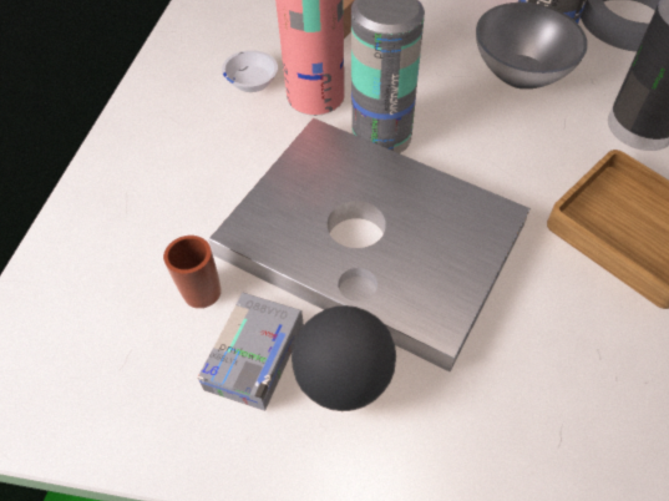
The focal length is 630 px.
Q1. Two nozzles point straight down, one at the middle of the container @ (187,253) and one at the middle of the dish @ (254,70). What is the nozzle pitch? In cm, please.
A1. 23.3 centimetres

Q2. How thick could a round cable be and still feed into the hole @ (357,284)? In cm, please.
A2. 2.8 centimetres

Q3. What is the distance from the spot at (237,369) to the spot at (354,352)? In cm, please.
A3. 8.6 centimetres

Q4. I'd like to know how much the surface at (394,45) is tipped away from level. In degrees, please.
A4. 90 degrees

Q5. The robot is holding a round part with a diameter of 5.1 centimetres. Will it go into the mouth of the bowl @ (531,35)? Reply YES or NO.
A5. YES

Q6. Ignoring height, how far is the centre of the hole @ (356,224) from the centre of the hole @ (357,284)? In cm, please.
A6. 5.4 centimetres

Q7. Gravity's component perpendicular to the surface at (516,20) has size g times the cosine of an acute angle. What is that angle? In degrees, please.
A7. 63 degrees

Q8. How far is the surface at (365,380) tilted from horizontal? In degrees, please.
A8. 56 degrees

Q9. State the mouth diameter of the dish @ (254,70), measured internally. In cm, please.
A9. 4.5 centimetres

